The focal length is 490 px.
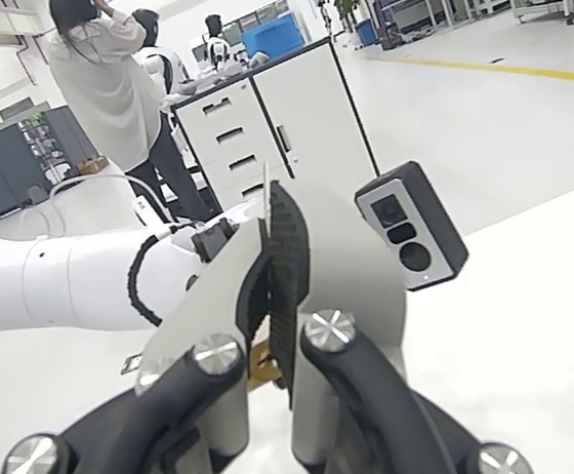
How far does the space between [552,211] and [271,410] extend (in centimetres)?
37.7

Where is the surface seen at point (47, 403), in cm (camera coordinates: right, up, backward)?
(-110.4, -77.8, -223.2)

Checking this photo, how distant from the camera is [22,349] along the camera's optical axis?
9.744 ft

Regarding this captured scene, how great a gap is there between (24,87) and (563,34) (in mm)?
5867

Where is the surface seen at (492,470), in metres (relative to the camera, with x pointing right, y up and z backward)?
(0.029, -0.032, -0.071)

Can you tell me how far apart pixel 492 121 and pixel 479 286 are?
2824 mm

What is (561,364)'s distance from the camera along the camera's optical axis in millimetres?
381

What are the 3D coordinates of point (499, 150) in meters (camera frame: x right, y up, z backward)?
(1.122, 0.462, -2.615)

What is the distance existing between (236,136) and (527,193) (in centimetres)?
121.9

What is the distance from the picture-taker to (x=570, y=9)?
426.2 cm

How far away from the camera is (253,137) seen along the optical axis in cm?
197.7

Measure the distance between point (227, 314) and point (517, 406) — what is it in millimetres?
337

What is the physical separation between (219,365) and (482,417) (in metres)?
0.34

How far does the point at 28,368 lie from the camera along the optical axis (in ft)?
8.73

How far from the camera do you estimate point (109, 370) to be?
228.6 centimetres

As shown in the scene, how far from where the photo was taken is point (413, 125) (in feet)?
11.61

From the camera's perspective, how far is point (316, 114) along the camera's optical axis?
197.5cm

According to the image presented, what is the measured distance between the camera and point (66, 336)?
2880 millimetres
